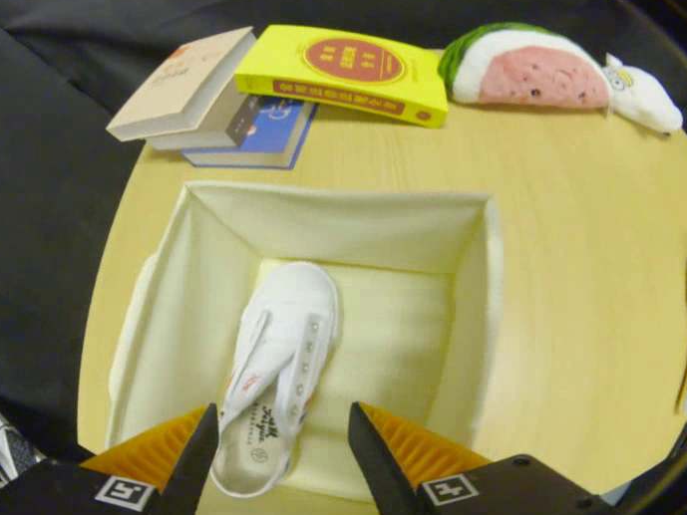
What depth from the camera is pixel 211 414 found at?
0.125 metres

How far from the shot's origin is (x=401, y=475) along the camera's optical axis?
0.080 m

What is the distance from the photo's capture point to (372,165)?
36.7 cm

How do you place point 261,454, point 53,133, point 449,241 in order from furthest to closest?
point 53,133, point 261,454, point 449,241

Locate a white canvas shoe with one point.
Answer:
(280, 375)

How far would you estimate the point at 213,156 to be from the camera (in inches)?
14.78

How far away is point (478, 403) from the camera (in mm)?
121

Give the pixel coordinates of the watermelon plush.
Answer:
(529, 66)

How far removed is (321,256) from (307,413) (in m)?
0.161

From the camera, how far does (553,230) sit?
301 mm

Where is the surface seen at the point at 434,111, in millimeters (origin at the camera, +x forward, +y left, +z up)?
(345, -118, 204)

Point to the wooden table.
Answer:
(589, 285)

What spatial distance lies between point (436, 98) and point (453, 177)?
124 mm

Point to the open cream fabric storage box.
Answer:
(340, 225)

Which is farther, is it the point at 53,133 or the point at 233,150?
the point at 53,133

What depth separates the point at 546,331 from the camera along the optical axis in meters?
0.259

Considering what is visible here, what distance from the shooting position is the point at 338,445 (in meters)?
0.235

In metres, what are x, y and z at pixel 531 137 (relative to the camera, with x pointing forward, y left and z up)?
(0.354, -0.267, 0.187)

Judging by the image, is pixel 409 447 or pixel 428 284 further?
pixel 428 284

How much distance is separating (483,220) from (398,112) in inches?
10.83

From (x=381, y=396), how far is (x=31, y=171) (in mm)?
833
